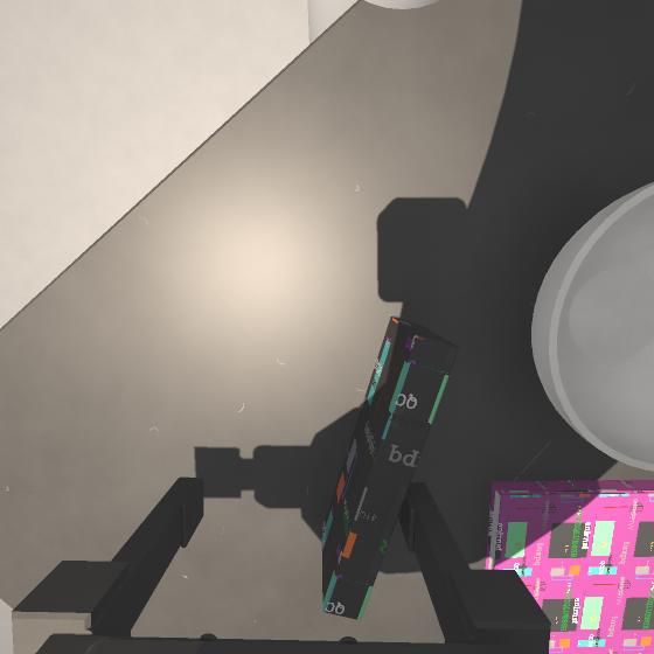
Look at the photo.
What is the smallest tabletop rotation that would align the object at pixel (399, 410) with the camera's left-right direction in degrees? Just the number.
74
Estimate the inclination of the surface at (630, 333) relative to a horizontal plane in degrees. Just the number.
0
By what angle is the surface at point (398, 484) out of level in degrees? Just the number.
0
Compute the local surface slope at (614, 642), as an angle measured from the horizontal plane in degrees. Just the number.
0
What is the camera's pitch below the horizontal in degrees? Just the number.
80
